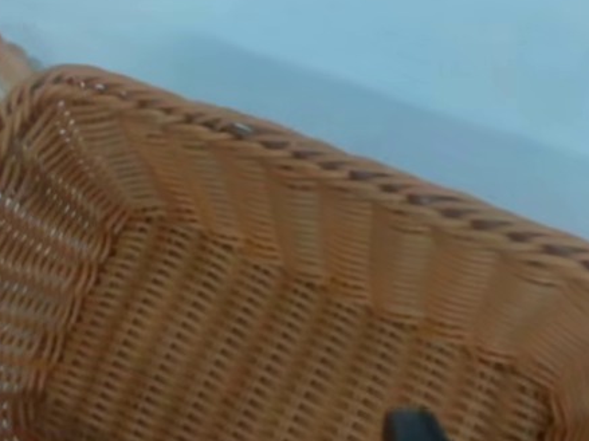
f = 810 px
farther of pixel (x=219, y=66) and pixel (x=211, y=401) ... pixel (x=219, y=66)
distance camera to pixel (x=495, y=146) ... 39 centimeters
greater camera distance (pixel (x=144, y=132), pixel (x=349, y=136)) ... pixel (x=349, y=136)
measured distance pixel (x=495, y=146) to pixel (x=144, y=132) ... 16 centimeters
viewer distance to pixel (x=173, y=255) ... 39 centimeters
